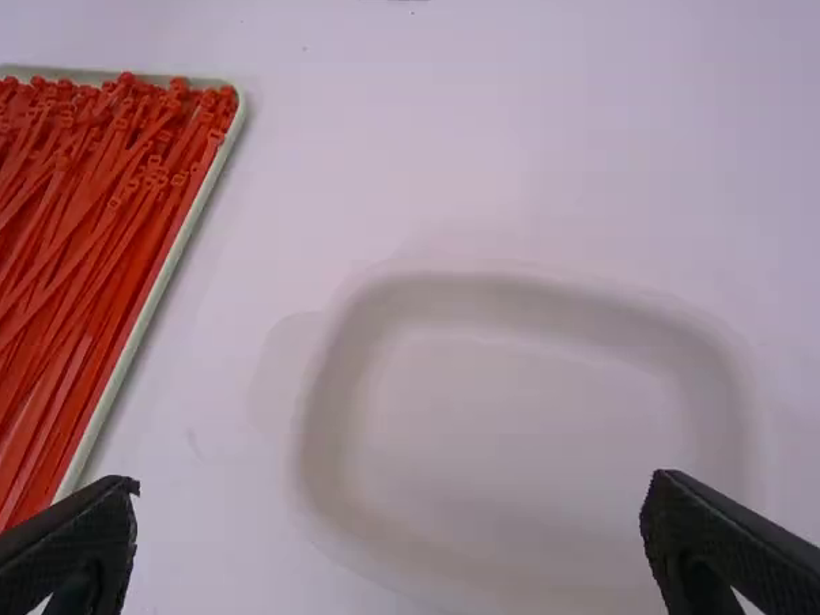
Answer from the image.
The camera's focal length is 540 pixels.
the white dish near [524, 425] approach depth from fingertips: 138 millimeters
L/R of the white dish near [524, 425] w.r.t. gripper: right
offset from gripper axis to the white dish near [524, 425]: 64 millimeters right / 91 millimeters down
